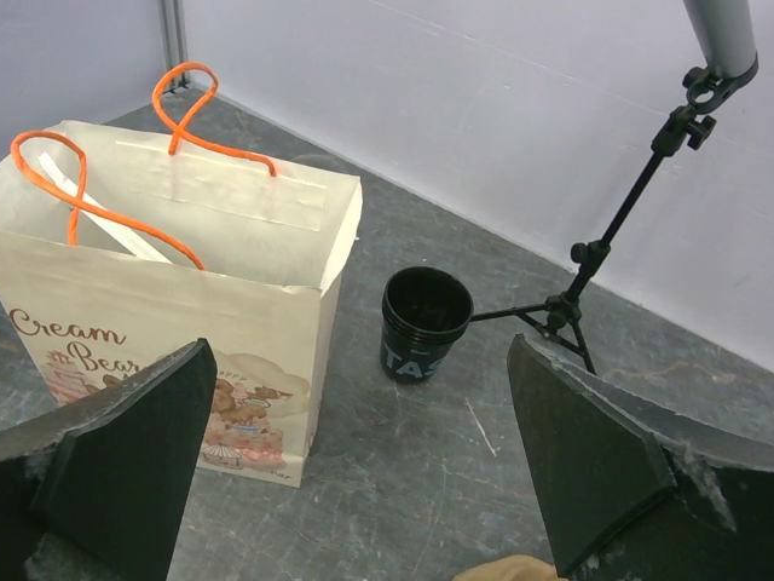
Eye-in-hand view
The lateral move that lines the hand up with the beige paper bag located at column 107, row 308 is 156 millimeters to the left.
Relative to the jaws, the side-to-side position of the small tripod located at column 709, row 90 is 285 millimeters to the right.
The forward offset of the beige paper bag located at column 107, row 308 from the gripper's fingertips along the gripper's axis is 111 millimeters.
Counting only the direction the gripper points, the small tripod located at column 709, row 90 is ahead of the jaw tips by 319 millimeters.
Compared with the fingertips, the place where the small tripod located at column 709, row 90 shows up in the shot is higher.
